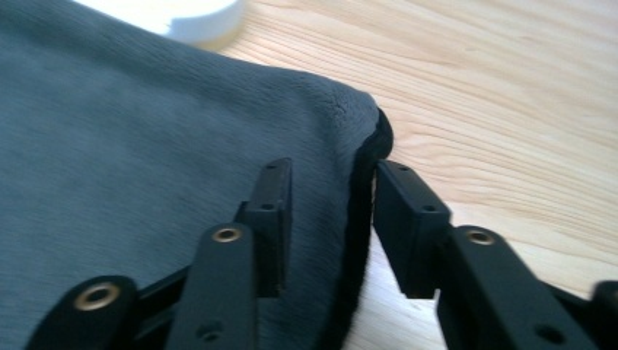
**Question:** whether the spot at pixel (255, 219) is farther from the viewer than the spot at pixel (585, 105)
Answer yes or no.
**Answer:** no

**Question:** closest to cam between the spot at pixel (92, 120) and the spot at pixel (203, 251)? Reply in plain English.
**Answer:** Looking at the spot at pixel (92, 120) and the spot at pixel (203, 251), what sits nearer the lens is the spot at pixel (203, 251).

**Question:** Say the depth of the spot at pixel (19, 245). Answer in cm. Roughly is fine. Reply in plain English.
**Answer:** The spot at pixel (19, 245) has a depth from the camera of 10cm.

